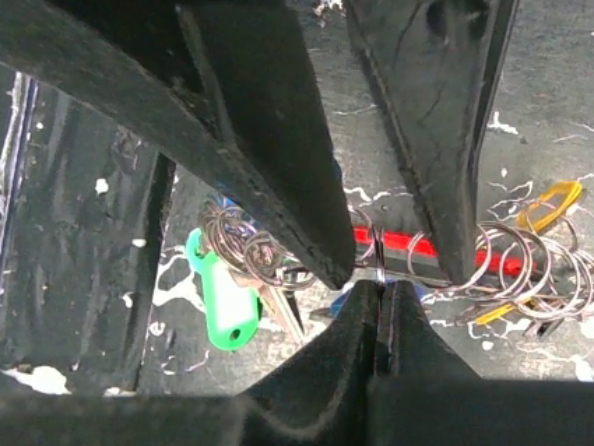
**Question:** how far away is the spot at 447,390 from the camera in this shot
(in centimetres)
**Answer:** 3.2 cm

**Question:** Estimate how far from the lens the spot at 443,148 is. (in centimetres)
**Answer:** 9.7 cm

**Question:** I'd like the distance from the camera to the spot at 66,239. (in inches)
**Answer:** 11.5 in

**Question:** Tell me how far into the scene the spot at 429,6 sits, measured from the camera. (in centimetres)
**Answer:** 7.3 cm

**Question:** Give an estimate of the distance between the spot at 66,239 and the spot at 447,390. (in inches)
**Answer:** 11.0 in

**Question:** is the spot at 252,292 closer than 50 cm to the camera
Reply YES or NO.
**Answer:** YES

